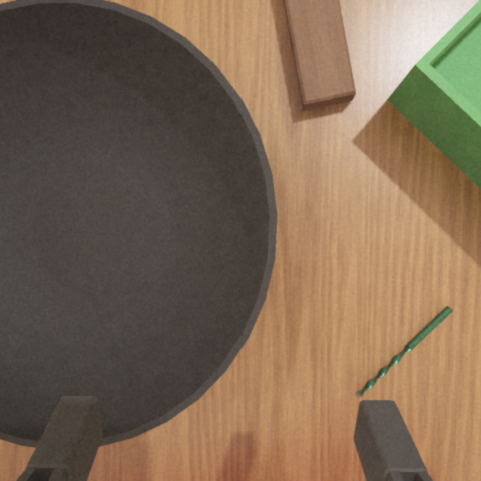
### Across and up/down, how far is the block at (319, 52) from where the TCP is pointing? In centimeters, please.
right by 4.1; up by 9.0

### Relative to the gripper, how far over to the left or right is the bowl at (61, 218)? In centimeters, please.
left by 8.9

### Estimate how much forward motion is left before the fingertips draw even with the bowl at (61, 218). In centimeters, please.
12.5

